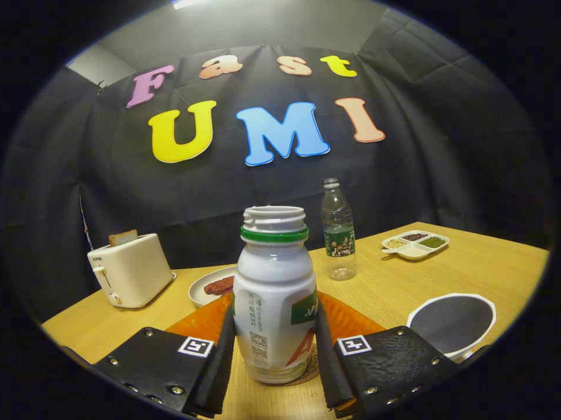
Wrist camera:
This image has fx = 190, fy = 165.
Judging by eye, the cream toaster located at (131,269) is 27.4 cm from the camera.
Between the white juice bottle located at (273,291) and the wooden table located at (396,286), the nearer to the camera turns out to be the white juice bottle.
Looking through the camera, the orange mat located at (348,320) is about 8.6 cm away.
